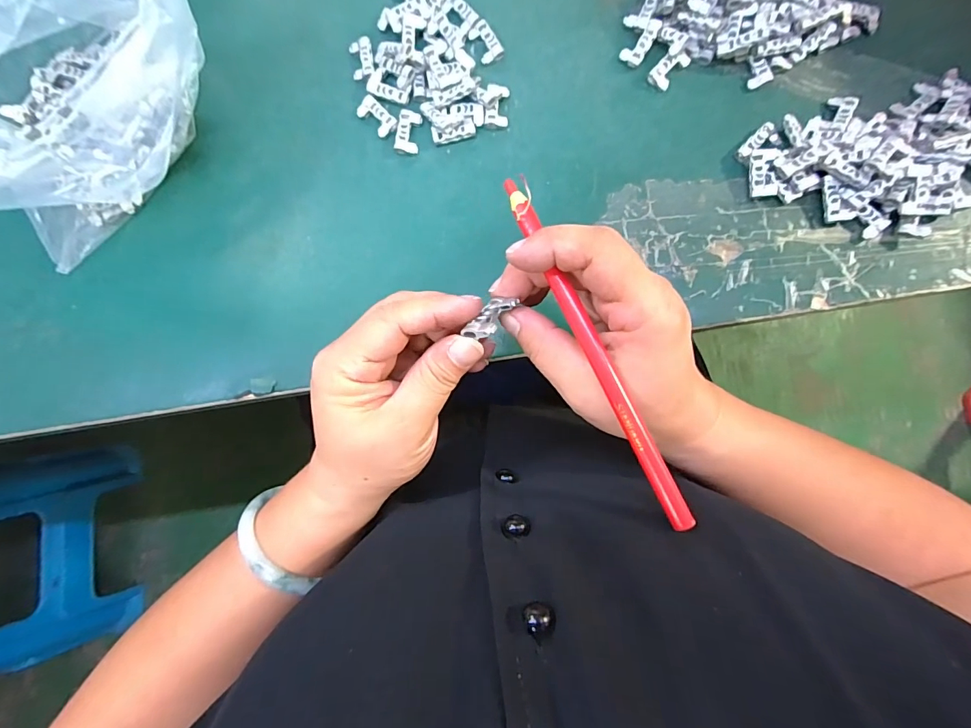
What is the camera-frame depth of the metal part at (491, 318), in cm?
19.9
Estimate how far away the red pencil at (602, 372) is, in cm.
18.4
